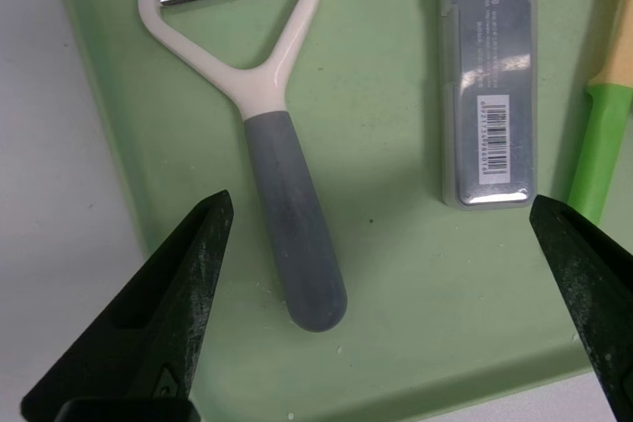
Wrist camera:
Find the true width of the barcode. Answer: Around 13 mm.
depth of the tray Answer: Around 180 mm.
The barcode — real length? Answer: Around 34 mm.
